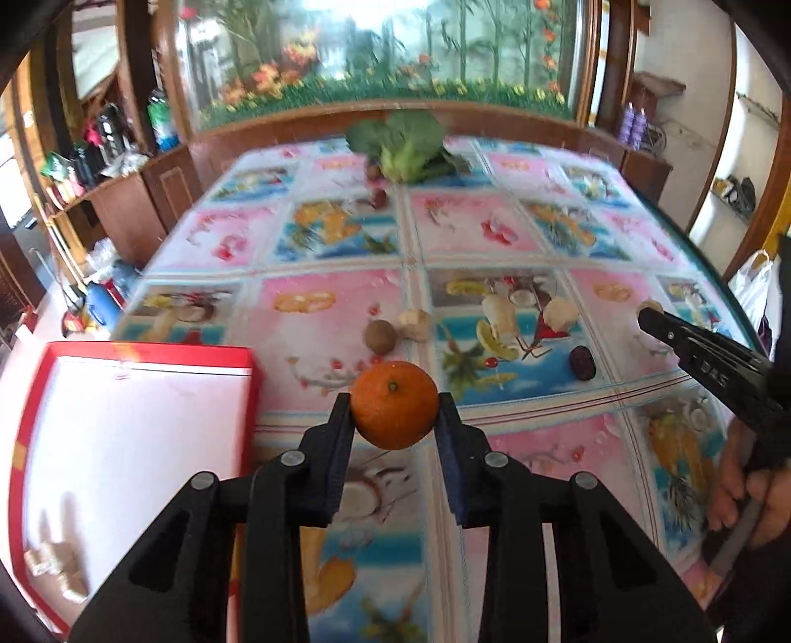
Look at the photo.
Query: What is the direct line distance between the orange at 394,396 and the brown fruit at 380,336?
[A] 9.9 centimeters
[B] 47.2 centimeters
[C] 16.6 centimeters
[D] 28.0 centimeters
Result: A
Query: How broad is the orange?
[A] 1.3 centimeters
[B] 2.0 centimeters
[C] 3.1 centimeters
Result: C
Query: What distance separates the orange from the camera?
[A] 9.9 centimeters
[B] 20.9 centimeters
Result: A
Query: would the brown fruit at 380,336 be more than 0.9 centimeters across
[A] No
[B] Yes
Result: B
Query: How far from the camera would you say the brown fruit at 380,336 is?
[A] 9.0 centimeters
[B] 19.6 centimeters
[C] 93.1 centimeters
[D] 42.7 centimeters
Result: B
